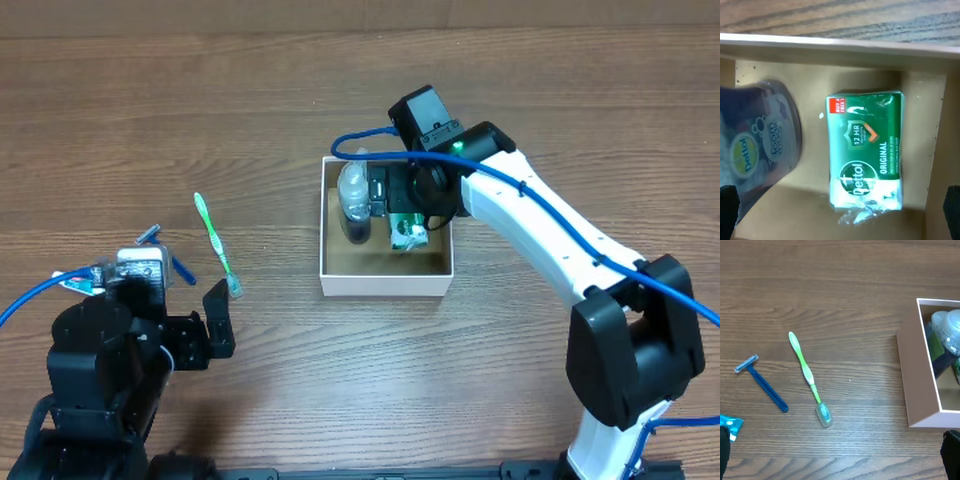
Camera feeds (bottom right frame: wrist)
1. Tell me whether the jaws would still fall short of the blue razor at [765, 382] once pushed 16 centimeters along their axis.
yes
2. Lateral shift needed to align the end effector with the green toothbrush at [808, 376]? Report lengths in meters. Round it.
left 0.05
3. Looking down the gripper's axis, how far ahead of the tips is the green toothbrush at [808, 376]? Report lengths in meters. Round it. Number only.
0.25
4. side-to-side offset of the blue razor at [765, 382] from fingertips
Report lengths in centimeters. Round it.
left 12
